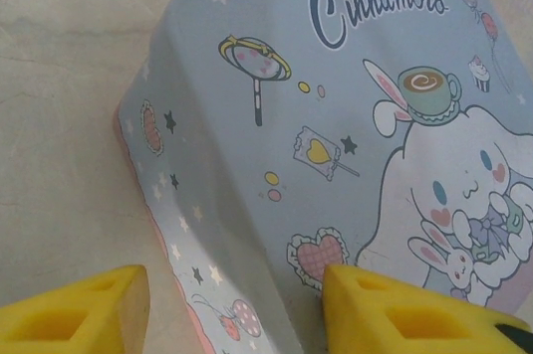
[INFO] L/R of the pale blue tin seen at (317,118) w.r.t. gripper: Right
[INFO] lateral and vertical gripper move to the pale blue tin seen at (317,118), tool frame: Right 24 mm, up 29 mm
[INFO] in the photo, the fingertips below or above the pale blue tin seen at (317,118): Below
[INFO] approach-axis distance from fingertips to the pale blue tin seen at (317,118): 35 mm
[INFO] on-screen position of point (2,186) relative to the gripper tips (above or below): Above
